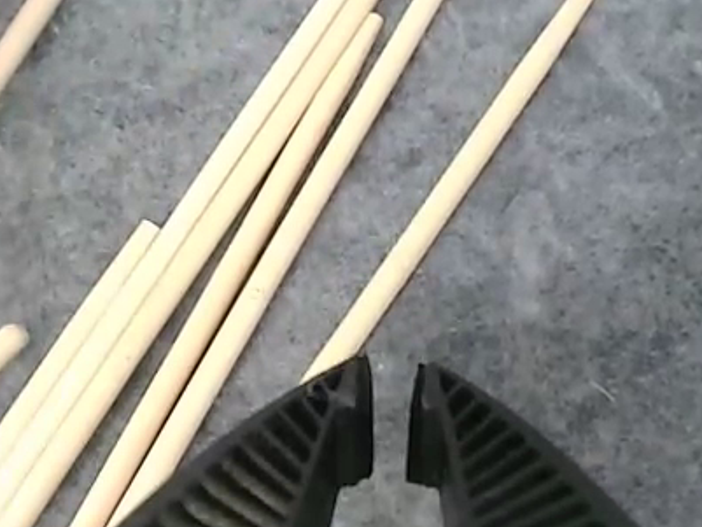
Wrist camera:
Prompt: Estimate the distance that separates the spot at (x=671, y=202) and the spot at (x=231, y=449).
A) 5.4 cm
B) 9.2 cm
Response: B

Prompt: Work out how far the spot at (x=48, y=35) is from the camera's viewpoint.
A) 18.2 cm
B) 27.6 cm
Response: A

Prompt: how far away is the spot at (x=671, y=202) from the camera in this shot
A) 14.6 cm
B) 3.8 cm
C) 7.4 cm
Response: A

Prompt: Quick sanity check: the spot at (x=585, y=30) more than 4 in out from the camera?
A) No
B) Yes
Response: B

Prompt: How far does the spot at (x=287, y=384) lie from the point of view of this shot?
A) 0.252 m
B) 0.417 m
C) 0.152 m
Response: C

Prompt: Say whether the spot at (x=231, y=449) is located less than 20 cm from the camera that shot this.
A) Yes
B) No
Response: A

